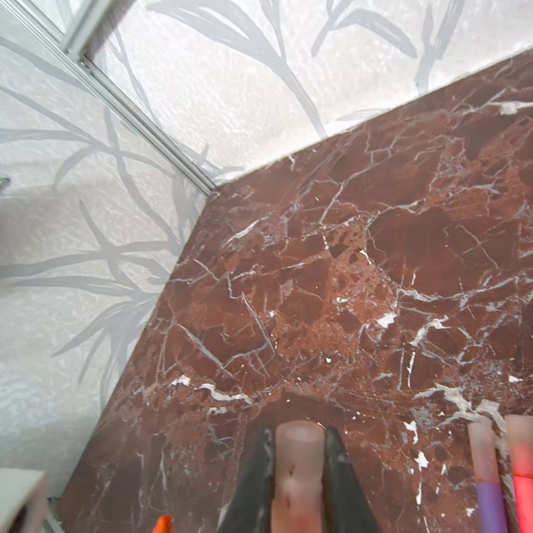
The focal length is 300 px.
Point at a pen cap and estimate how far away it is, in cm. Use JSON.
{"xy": [297, 480], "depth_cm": 7.1}
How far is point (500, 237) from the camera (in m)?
0.30
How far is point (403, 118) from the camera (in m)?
0.49
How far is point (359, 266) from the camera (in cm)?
38.4
